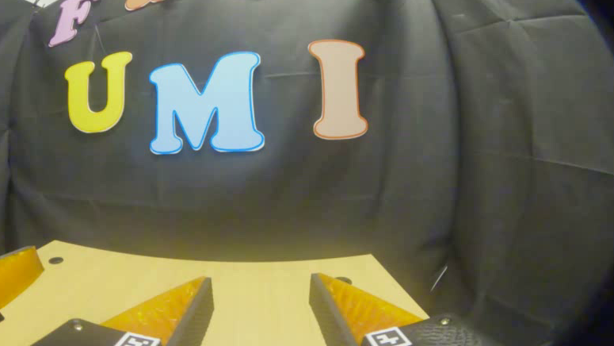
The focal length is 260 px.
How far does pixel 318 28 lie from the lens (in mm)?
646

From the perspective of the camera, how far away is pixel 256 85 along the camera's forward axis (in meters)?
0.652

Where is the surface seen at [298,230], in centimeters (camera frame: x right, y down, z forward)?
(-2.2, 18.9, 72.2)

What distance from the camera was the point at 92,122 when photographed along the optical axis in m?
0.647

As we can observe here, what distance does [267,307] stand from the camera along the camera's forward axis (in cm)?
47.0

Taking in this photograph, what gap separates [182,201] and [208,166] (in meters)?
0.153

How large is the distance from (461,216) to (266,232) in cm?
60.6

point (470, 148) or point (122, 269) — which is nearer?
point (122, 269)

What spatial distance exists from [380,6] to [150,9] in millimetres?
814

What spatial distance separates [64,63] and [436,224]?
61.62 inches

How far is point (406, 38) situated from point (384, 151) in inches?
16.49

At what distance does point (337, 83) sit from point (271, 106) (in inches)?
7.61

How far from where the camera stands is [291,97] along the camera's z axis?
65.6cm

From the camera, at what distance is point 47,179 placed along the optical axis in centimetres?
62.7

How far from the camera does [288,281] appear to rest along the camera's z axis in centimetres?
59.9

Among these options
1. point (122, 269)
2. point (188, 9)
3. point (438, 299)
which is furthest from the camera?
point (438, 299)

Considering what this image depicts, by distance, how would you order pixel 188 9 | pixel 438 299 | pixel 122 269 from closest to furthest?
pixel 122 269 → pixel 188 9 → pixel 438 299

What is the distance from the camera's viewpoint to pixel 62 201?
25.49 inches

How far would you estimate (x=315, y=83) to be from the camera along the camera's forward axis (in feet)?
2.142

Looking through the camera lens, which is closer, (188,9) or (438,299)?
(188,9)

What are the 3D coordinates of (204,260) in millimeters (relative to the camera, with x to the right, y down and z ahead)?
(-312, 320, 716)

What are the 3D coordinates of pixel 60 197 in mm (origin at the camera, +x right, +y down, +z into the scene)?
(-956, 119, 645)
